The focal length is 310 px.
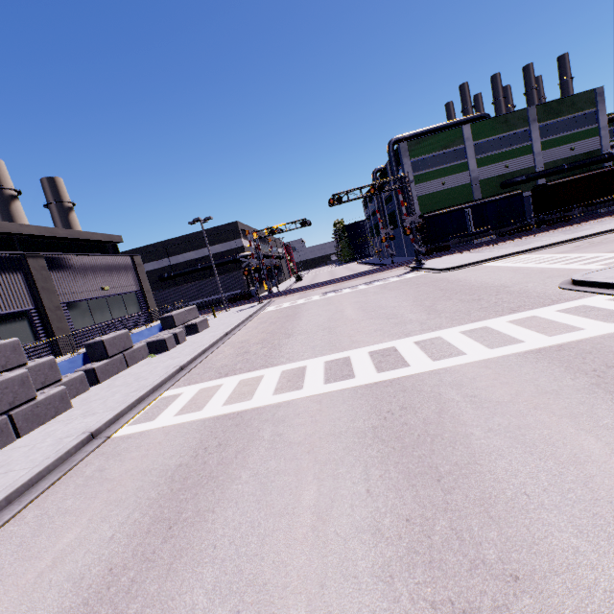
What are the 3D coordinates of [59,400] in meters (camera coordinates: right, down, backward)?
(-8.30, 3.14, -10.32)

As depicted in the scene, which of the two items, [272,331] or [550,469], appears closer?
[550,469]

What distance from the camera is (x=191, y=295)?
131 ft

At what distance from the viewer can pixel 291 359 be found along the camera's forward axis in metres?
10.9

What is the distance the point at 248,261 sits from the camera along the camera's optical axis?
3161cm

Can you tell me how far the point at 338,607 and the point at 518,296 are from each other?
1204cm

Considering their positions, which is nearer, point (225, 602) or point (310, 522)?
point (225, 602)

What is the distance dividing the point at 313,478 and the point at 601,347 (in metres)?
6.43

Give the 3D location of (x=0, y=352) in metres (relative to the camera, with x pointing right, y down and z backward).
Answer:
(-9.79, 1.46, -9.80)

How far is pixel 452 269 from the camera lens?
23031 millimetres

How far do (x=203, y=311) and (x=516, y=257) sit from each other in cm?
3385

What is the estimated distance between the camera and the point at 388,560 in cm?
314

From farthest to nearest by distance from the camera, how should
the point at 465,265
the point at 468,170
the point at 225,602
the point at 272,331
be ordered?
1. the point at 468,170
2. the point at 465,265
3. the point at 272,331
4. the point at 225,602

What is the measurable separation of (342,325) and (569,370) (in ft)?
29.5

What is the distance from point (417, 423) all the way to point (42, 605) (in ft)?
18.1

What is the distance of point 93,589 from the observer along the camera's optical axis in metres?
3.66

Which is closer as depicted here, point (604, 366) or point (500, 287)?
point (604, 366)

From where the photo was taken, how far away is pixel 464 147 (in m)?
39.4

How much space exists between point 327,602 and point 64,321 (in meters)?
17.5

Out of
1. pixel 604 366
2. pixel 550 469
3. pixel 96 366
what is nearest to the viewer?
pixel 550 469

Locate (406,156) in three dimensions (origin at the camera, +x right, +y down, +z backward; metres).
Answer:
(12.89, -19.49, -39.84)

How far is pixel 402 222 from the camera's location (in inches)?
1661

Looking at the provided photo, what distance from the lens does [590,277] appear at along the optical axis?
1062cm
